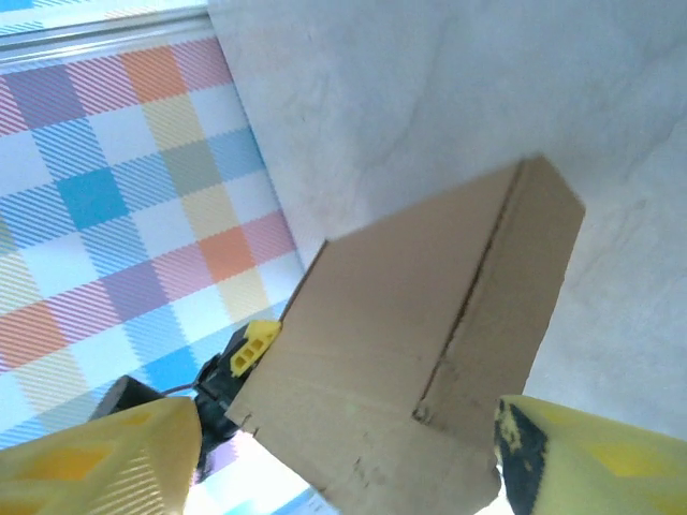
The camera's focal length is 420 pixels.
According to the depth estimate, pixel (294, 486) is 35.0 in from the camera.
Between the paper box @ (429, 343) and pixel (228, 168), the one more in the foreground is the paper box @ (429, 343).
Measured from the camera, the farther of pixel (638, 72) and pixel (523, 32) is pixel (523, 32).
